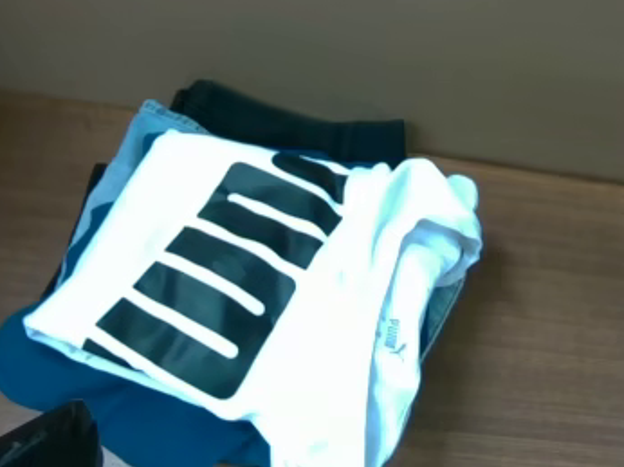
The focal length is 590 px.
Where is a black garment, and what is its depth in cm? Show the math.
Position in the image: (238, 119)
Opposite edges: (173, 100), (405, 148)
Apparent size = √((405 - 173)² + (148 - 100)²) = 237 px
Real size ≈ 21.2 cm
Distance = focal length · real size / apparent size = 590 · 21.2 / 237 = 52.8 cm
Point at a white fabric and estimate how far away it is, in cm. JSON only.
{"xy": [323, 395], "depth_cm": 31.1}
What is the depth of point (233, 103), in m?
0.512
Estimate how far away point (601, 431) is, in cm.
42.9
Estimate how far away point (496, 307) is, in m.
0.476
